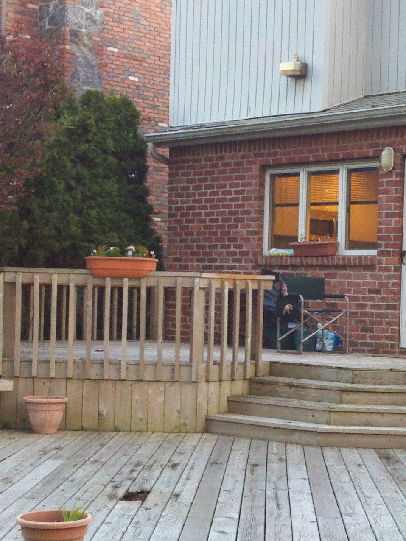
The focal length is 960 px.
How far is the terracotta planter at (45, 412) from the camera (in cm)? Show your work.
Edge pixels: (23, 400), (68, 400)
Physical size ≈ 33.6 cm
Size in the image = 68 - 23 = 45 px
Distance from the camera = focal length · physical size / size in the image = 960 · 33.6 / 45 = 716.8 cm
